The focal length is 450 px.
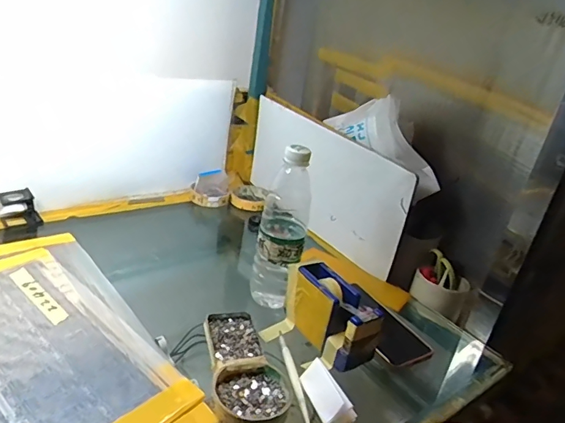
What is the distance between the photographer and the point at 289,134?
0.900m

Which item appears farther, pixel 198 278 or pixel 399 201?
pixel 198 278

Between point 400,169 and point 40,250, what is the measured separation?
550 millimetres

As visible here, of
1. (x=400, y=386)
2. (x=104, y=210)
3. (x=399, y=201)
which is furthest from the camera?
(x=104, y=210)

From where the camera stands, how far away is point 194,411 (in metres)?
0.458

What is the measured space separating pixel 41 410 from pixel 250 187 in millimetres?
651

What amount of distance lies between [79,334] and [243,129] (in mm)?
602

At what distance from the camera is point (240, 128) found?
3.346ft

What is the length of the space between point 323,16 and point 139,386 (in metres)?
0.870

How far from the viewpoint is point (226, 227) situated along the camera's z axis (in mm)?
1134

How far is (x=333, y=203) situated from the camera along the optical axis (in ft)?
2.727

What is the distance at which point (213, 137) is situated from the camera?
98.5 cm

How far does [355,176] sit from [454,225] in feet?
0.587

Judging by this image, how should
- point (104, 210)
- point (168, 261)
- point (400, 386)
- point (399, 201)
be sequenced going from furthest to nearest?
point (168, 261), point (104, 210), point (400, 386), point (399, 201)

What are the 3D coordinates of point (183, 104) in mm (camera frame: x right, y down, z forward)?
(-208, -224, 953)

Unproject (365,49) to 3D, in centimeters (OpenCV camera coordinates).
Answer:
(18.1, -35.2, 98.6)

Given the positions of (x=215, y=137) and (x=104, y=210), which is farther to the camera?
(x=215, y=137)

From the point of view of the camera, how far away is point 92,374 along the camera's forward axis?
48.5cm

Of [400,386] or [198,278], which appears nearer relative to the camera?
[400,386]

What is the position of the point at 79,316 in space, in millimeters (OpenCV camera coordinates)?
(-252, 131, 564)

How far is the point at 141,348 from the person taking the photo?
0.531m

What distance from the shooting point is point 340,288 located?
0.562 metres

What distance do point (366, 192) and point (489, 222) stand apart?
0.638ft
